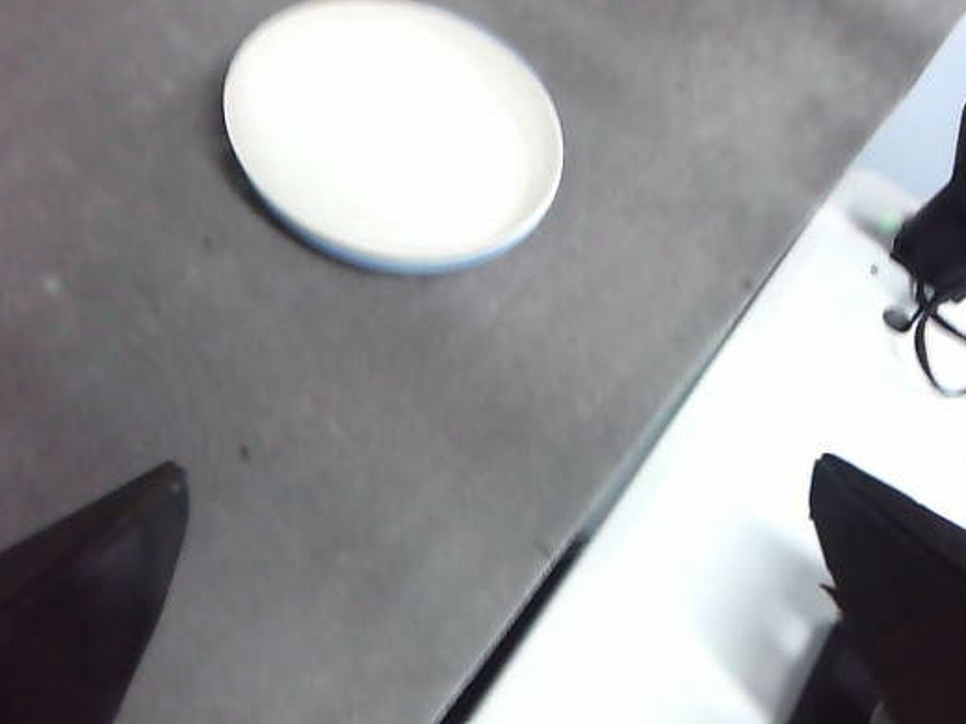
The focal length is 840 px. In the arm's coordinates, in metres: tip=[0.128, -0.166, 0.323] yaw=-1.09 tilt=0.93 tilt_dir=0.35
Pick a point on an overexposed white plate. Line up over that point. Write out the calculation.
Overexposed white plate: at (391, 132)
Where the gripper would land: (388, 707)
Error right in the picture ≈ -0.021 m
Error up in the picture ≈ 0.319 m
Picture right, in the arm's axes = (cos(yaw), sin(yaw)) = (cos(-1.09), sin(-1.09)) = (0.462, -0.887)
Picture up, in the arm's axes = (-sin(yaw), cos(yaw)) = (0.887, 0.462)
Move = error right · picture right + error up · picture up = -0.021 · (0.462, -0.887) + 0.319 · (0.887, 0.462) = (0.273, 0.166) m
Goal = tip + move = (0.128, -0.166) + (0.273, 0.166) = (0.401, 0.000) m
Length of the move = √(0.273² + 0.166²) = 0.320 m
Lined up before the move (within 0.02 m)? 0.320 ≥ 0.02, so no
